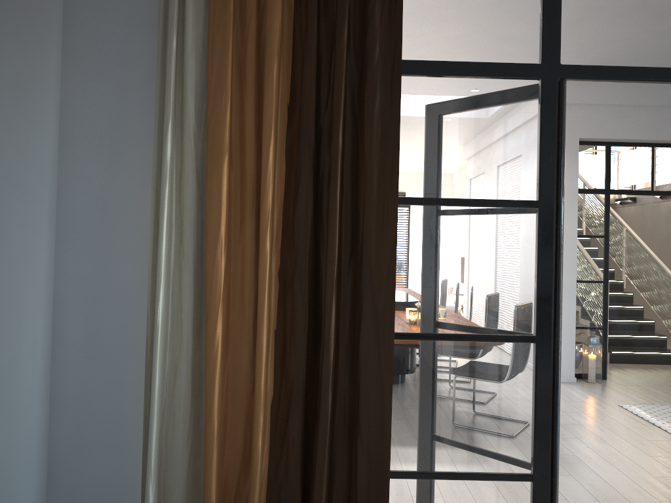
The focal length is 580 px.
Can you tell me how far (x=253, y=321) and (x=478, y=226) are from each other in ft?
3.03

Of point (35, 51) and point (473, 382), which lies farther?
point (473, 382)

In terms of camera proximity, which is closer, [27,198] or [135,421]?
[27,198]

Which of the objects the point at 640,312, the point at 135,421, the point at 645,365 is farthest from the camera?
the point at 640,312

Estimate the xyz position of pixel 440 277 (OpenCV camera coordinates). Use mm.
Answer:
(397, 156, 2209)

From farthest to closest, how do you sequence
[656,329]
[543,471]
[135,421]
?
[656,329] > [543,471] > [135,421]

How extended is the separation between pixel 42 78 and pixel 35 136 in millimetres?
194

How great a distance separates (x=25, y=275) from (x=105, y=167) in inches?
17.3

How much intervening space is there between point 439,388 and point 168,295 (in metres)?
1.06

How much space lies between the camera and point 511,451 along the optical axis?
2.20 metres

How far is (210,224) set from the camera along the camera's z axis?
1870 mm

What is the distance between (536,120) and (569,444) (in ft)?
10.0

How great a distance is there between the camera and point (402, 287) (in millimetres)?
2207

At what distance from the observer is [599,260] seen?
260 inches

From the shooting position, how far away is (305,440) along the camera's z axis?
1.87m

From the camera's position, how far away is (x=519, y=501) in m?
2.20

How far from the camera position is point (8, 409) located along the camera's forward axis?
1709 mm

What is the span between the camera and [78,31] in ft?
6.52

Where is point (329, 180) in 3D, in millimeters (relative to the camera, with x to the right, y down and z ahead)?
(-20, -178, 1848)

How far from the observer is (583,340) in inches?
259

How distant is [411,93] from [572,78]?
62cm

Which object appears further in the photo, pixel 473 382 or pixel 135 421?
pixel 473 382

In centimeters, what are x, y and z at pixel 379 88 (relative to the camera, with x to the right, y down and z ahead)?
(14, -47, 186)
